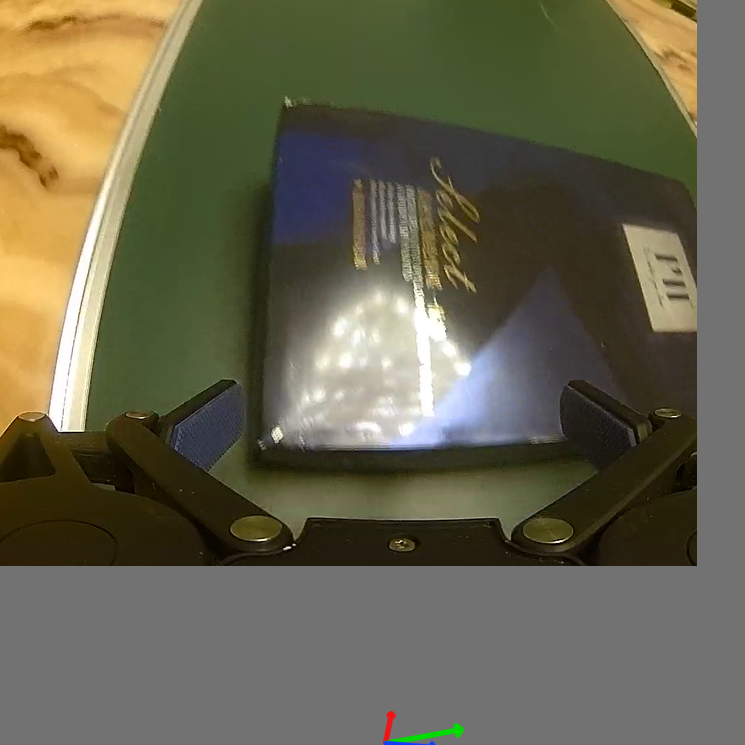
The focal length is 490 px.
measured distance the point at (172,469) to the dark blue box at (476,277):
6 in
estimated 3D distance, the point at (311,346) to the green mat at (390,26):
13 in
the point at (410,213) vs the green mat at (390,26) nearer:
the point at (410,213)
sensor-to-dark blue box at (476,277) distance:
8 in
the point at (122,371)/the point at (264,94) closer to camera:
the point at (122,371)
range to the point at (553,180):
10 in
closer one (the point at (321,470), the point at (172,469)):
the point at (172,469)
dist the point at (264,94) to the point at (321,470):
9 in
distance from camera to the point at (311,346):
7 in
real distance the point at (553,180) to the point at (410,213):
4 in
